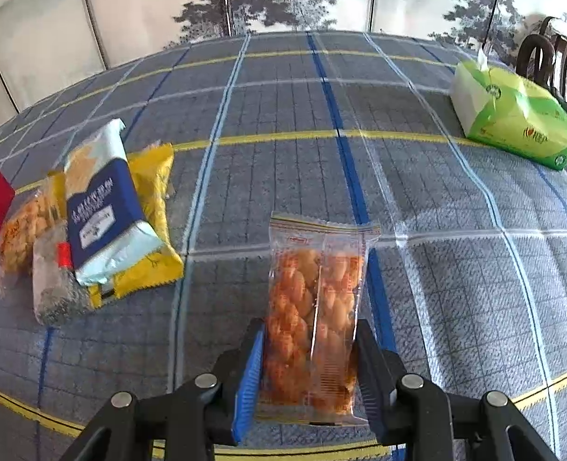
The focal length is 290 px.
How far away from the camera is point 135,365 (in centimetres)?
12.6

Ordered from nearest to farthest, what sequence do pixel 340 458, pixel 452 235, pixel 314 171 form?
1. pixel 340 458
2. pixel 452 235
3. pixel 314 171

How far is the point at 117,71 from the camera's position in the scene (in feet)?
1.356

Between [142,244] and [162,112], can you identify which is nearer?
[142,244]

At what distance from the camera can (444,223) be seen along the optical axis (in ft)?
0.537

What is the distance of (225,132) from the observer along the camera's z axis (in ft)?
0.771

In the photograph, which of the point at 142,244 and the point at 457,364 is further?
the point at 142,244

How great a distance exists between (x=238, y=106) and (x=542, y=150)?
305 millimetres

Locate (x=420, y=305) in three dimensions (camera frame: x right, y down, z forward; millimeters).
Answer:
(71, 38, 134)

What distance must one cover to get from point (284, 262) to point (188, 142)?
0.541ft

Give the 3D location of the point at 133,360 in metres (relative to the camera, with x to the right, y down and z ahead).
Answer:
(-0.081, 0.067, 0.127)

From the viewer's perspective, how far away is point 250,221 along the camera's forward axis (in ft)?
0.575

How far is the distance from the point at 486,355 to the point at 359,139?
0.592ft

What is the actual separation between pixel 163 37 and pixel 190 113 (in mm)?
809

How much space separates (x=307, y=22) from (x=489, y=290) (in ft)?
3.244

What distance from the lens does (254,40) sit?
40.5cm

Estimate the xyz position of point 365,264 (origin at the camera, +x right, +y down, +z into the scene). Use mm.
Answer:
(35, 14, 118)

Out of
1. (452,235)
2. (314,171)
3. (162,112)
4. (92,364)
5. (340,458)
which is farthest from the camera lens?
(162,112)

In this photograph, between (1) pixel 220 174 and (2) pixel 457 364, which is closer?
(2) pixel 457 364

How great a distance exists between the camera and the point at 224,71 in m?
0.324

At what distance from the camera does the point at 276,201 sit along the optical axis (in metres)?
0.183

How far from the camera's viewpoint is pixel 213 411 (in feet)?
0.216

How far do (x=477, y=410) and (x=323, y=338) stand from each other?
6.3cm
